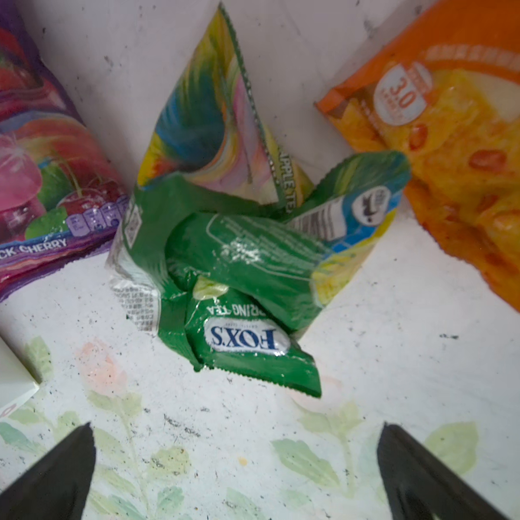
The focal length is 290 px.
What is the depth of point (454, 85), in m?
0.097
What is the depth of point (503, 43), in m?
0.087
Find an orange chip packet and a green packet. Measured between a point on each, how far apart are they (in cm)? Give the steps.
Orange chip packet: pixel (511, 92), depth ≈ 9.0 cm
Green packet: pixel (240, 246), depth ≈ 9.1 cm
Offset across the image ≈ 9.5 cm
Depth offset = 9.1 - 9.0 = 0.1 cm
Distance = sqrt(offset across the image^2 + depth offset^2) = sqrt(9.5^2 + 0.1^2) = 9.5 cm
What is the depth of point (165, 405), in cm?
22.2
